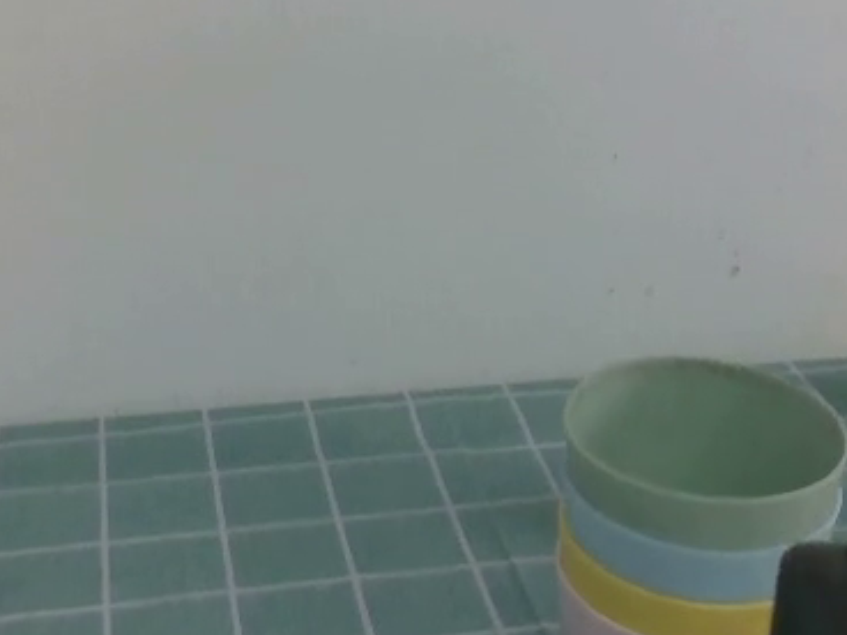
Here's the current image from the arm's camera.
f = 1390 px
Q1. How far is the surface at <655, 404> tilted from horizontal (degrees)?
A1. 62

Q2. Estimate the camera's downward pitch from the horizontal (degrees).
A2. 27

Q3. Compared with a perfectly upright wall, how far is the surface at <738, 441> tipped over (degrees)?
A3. 23

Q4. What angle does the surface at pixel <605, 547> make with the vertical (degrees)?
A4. 2

